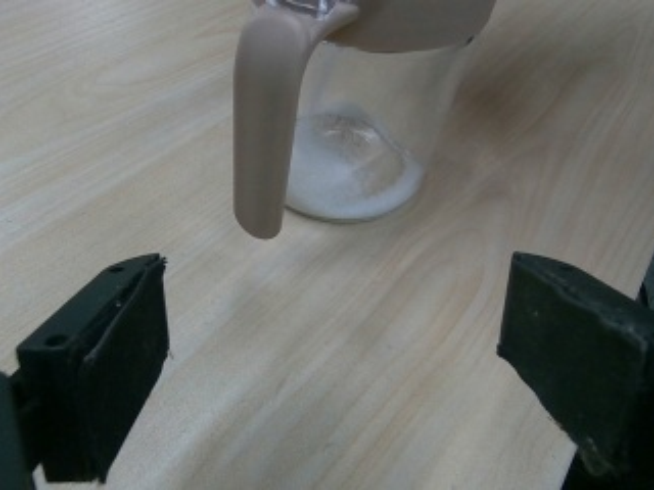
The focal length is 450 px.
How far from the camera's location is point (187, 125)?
0.703 feet

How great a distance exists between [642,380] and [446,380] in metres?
0.093

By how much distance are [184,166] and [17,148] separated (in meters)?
0.076

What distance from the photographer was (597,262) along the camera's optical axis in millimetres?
193

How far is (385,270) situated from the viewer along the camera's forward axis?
177mm

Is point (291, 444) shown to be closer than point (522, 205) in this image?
Yes

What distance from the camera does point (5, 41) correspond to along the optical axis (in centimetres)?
23.8

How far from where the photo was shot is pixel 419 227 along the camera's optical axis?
0.633ft

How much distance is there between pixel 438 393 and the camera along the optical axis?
15.0 centimetres

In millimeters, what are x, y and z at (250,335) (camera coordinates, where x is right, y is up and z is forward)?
(-27, -32, 153)

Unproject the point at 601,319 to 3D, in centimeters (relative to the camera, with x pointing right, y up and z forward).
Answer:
(4.2, -1.1, 7.0)

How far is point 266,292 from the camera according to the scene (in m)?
0.164

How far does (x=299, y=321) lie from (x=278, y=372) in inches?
0.80

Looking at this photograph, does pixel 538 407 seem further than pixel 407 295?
No

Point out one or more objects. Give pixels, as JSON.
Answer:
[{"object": "glass jar", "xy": [362, 131]}]

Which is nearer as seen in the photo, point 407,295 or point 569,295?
point 569,295

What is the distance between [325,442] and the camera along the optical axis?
13.5 centimetres

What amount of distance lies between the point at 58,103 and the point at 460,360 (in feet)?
0.720
